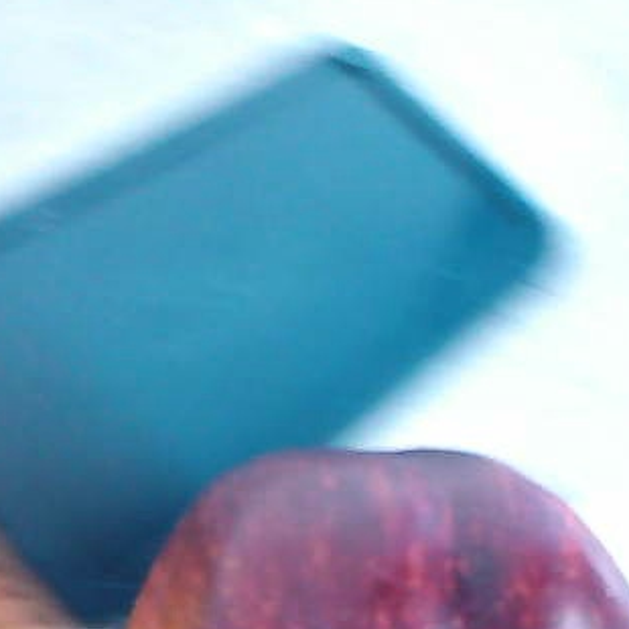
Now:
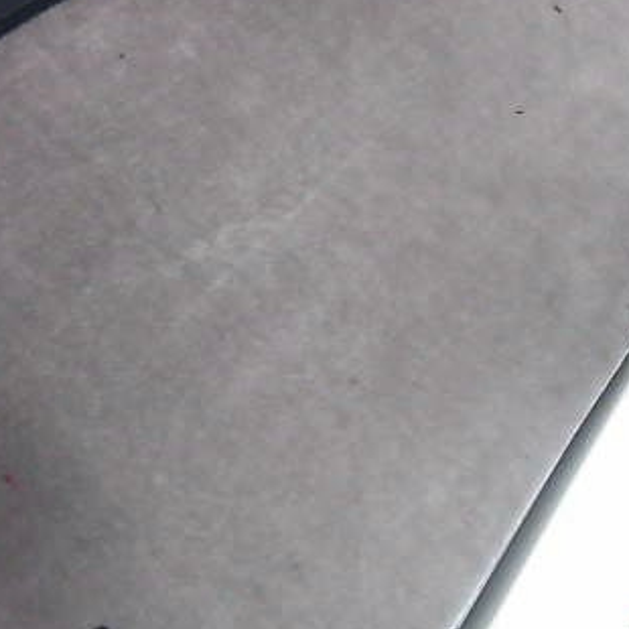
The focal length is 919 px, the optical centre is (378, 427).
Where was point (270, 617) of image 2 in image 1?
out of view
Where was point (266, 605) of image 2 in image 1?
out of view
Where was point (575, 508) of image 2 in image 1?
out of view
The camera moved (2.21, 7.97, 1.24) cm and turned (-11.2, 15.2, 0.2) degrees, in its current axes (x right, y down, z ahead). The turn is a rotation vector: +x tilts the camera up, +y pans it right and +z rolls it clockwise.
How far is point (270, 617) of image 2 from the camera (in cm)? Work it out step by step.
Same point in image 1: out of view, so can't triangulate
Depth ≈ 30.1 cm
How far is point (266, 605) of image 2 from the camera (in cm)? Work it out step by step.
Same point in image 1: out of view, so can't triangulate
Depth ≈ 30.2 cm
